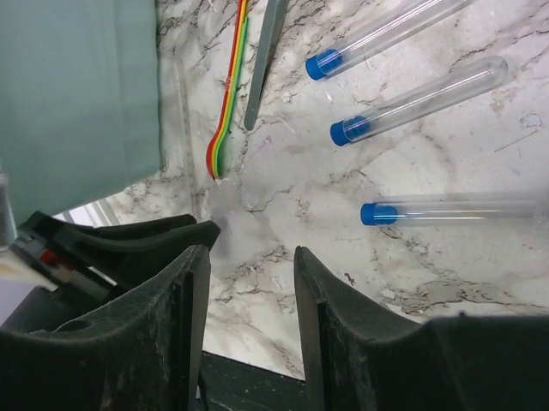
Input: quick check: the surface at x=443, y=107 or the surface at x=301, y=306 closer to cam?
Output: the surface at x=301, y=306
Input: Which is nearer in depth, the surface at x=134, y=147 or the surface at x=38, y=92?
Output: the surface at x=38, y=92
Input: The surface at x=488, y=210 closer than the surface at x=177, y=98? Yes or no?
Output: yes
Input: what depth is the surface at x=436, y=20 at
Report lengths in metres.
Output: 0.165 meters
